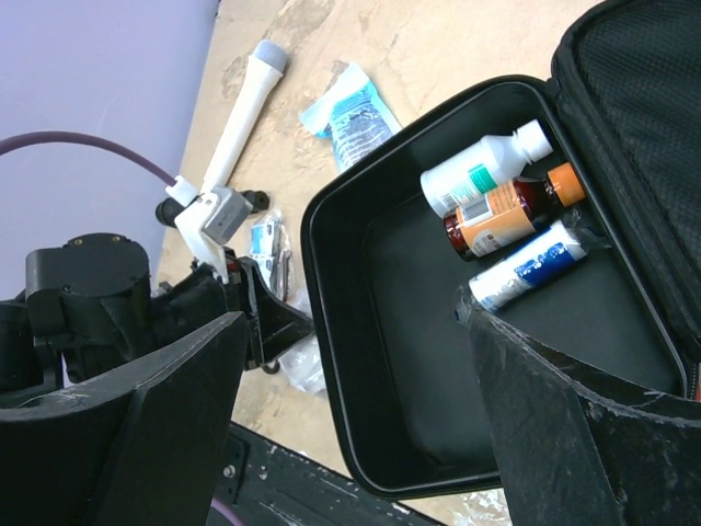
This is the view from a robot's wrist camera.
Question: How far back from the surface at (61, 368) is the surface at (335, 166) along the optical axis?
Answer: Around 0.213 m.

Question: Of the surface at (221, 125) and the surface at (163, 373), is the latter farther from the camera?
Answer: No.

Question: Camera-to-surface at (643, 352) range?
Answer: Around 0.277 m.

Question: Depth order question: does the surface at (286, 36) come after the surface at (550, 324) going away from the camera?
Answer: Yes.

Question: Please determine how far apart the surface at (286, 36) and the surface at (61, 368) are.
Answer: Around 0.534 m.

